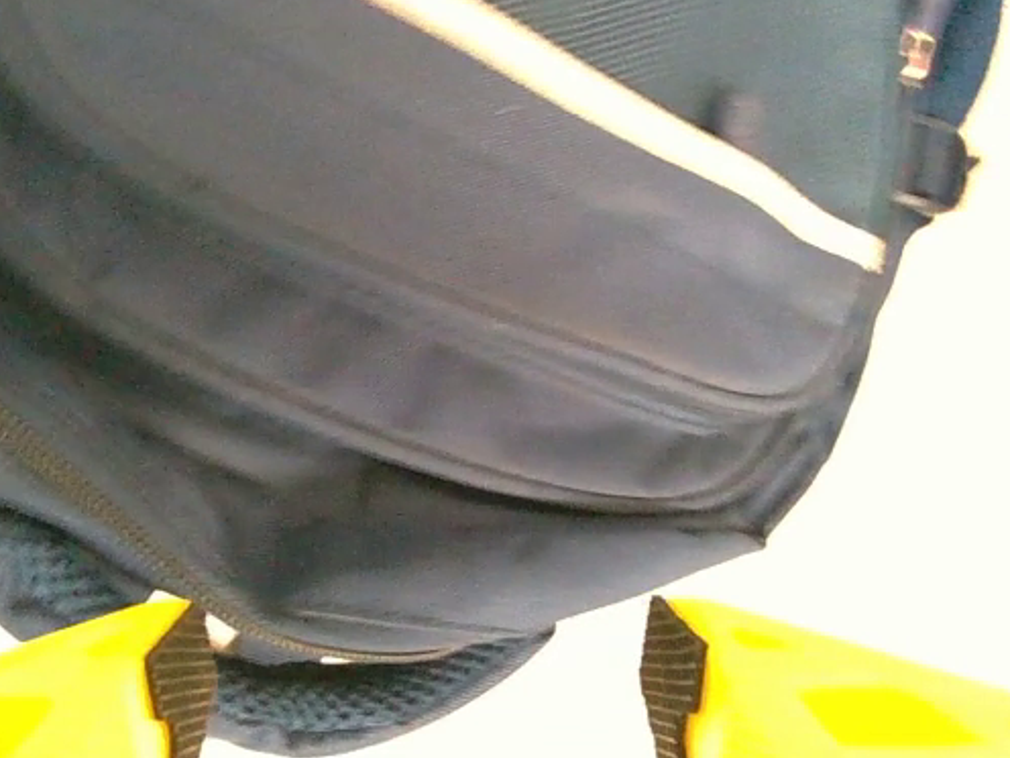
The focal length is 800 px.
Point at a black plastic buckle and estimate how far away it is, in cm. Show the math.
Pixel: (935, 174)
Endpoints: (924, 216), (947, 123)
Size in the image = √((947 - 924)² + (216 - 123)²) = 96 px
Physical size ≈ 3.4 cm
Depth = focal length × physical size / size in the image = 800 × 3.4 / 96 = 28.3 cm
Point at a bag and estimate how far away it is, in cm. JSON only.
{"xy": [312, 255], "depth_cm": 16.2}
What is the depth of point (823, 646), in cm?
7.5
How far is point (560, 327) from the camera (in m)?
0.175
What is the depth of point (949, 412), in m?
0.364
